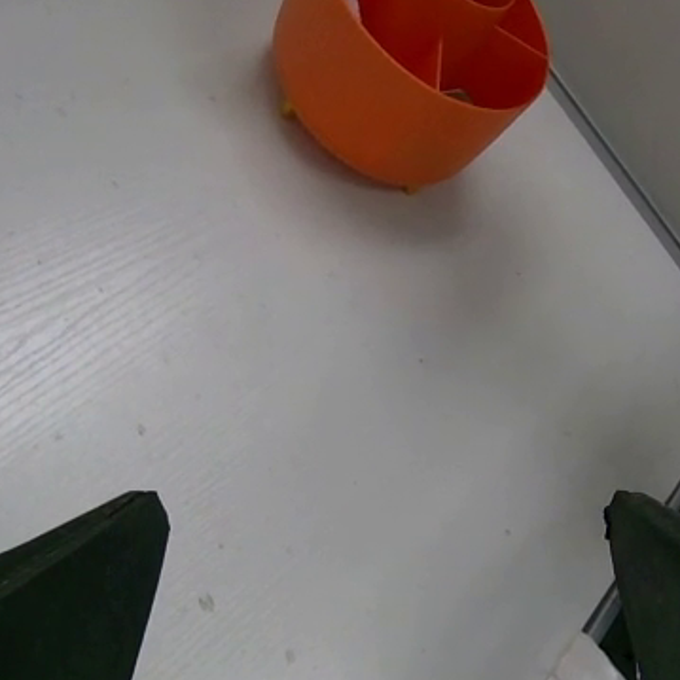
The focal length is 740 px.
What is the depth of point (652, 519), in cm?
12.6
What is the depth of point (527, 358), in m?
0.485
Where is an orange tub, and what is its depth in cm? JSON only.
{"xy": [411, 88], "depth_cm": 37.3}
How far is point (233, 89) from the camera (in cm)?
42.8
